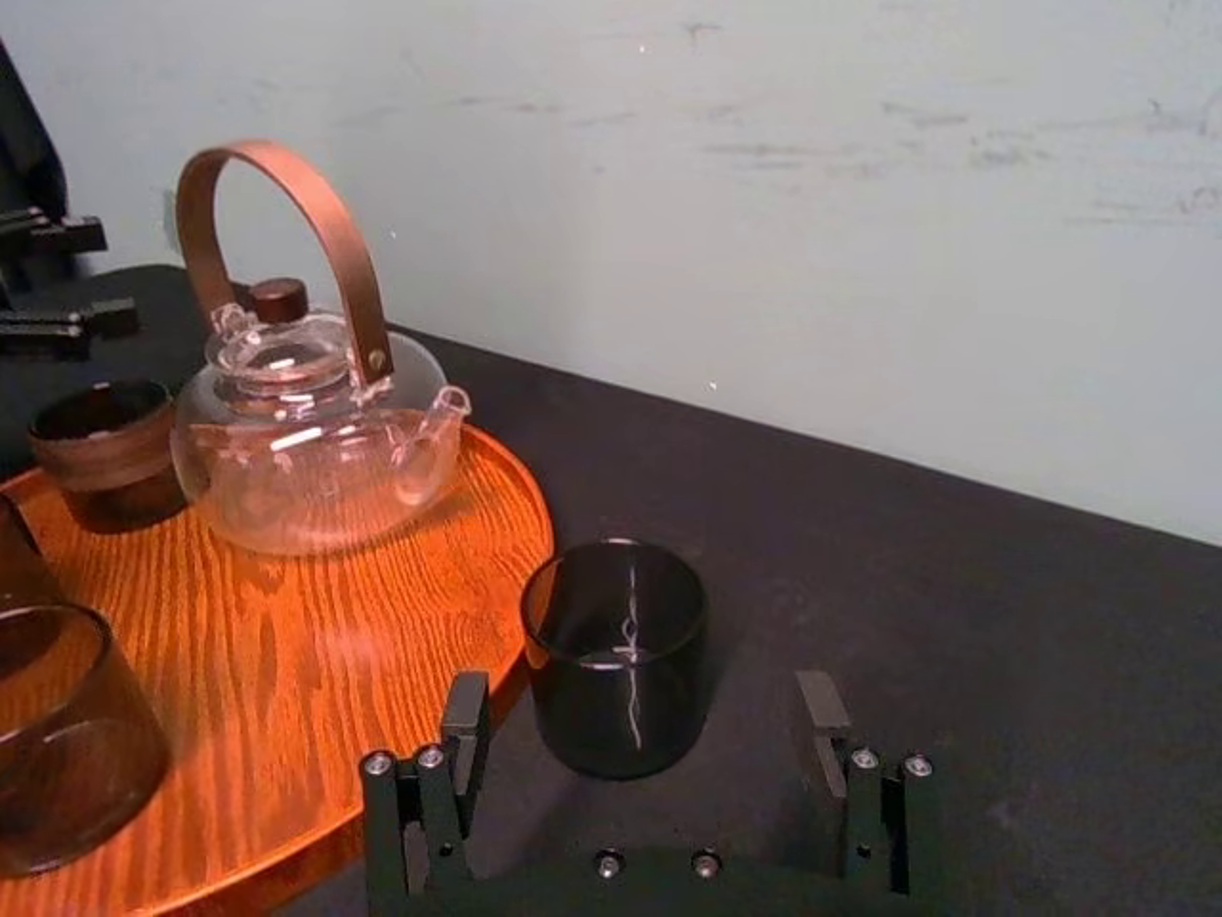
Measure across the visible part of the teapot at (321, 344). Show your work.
Real span ≈ 17.0 cm
Edge pixels: (316, 553), (325, 179)
Apparent span = sqrt((325 - 316)^2 + (553 - 179)^2) = 374 px
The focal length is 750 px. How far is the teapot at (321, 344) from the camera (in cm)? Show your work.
Depth = focal length * real span / apparent span = 750 * 17.0 / 374 = 34.1 cm
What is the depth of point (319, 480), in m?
0.348
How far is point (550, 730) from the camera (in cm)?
27.2
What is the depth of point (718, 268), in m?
0.454
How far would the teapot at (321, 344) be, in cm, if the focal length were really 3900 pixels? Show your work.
Depth = focal length * real span / apparent span = 3900 * 17.0 / 374 = 177.3 cm
